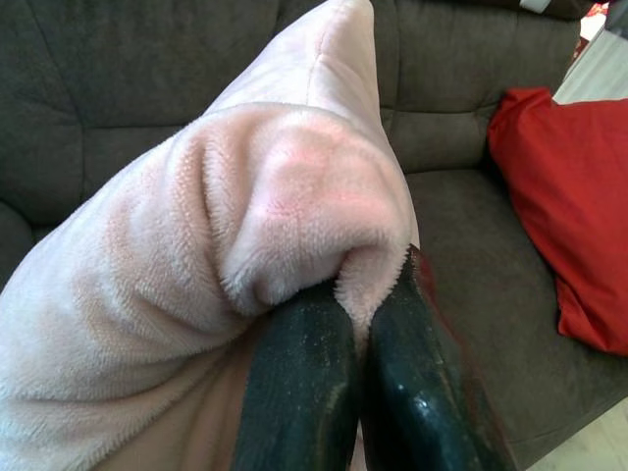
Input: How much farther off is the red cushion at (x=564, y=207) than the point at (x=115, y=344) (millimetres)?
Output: 598 millimeters
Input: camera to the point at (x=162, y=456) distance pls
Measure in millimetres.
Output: 85 millimeters
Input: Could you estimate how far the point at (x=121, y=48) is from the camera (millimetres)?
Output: 451 millimeters
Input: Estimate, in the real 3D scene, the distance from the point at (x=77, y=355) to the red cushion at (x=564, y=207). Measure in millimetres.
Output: 764 millimeters
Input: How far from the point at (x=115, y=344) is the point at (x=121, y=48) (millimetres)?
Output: 479 millimeters
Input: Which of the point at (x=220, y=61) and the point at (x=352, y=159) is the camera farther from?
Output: The point at (x=220, y=61)
